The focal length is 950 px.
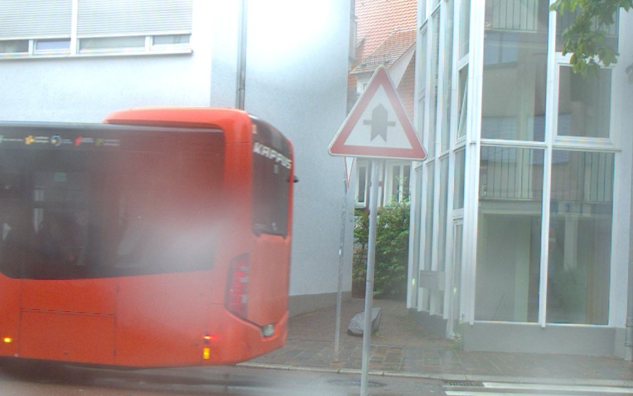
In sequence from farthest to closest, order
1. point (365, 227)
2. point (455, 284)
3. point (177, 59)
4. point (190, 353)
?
point (365, 227) > point (455, 284) > point (177, 59) > point (190, 353)

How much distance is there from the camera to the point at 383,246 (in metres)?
26.4

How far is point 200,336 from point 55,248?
1.92 metres

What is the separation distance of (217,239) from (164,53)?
265 inches

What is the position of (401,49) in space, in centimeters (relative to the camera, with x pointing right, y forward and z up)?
(276, 3133, 458)

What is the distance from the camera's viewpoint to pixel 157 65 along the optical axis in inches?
637

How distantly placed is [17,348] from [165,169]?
2.56 meters

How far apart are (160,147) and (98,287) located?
1.61 metres

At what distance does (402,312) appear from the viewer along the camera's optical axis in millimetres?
22499

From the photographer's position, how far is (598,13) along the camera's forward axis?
758cm

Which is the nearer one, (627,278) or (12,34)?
(627,278)

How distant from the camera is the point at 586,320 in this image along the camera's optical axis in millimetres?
18153

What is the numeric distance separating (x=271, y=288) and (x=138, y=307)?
4.83 feet

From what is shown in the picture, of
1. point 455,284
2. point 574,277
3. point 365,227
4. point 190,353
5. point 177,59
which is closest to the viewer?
point 190,353

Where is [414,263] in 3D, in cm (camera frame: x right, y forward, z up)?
(217, 2111, -139)

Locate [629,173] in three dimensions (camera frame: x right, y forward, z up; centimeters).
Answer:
(532, 1630, 39)

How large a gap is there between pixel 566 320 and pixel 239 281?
10.3 metres

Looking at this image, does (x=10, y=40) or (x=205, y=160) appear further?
(x=10, y=40)

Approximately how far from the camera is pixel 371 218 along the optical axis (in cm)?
2923

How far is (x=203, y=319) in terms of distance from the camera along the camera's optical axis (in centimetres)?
1015

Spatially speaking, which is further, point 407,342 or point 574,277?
point 574,277

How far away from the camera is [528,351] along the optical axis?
16213 mm

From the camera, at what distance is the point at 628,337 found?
16.0m
